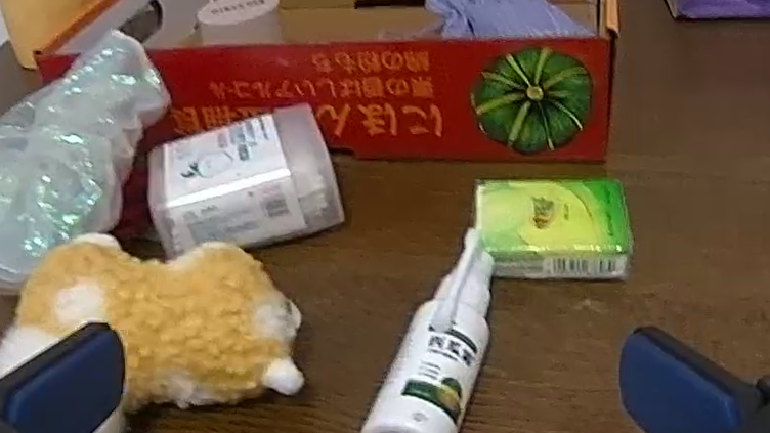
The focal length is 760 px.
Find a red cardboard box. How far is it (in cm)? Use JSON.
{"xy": [375, 99], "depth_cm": 38.2}
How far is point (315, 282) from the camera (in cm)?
32.6
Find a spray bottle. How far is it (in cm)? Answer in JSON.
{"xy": [431, 376], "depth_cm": 23.7}
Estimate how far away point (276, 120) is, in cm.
36.5
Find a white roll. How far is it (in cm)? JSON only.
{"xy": [239, 19], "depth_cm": 47.0}
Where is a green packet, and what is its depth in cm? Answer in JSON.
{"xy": [554, 229], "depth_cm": 30.3}
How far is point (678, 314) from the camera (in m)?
0.28
